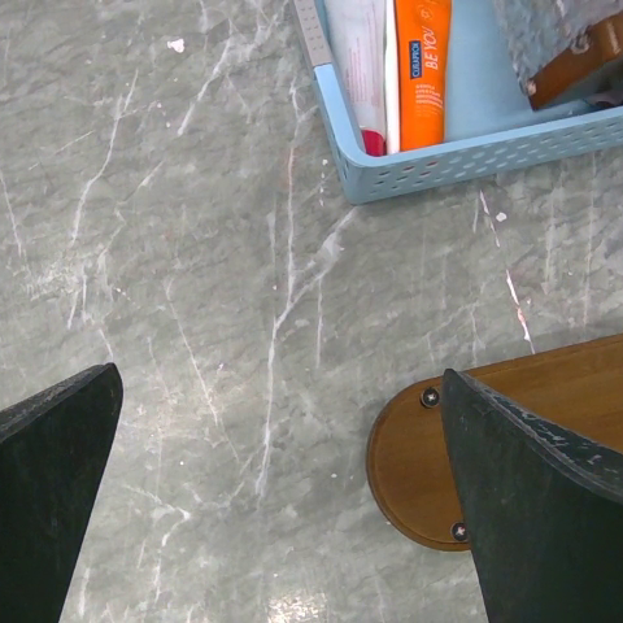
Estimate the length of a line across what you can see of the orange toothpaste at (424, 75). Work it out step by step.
Actual size ≈ 3.1 cm
Edge pixels: (399, 75), (444, 75)
Size in pixels = 444 − 399 = 45 px
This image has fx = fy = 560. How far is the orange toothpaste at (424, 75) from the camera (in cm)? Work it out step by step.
Depth = focal length × actual size ÷ size in pixels = 560 × 3.1 ÷ 45 = 38.6 cm
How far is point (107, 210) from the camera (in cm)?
37.4
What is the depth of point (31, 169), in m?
0.377
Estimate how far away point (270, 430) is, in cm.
35.5
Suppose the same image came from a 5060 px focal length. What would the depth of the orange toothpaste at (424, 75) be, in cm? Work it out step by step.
Depth = focal length × actual size ÷ size in pixels = 5060 × 3.1 ÷ 45 = 348.6 cm
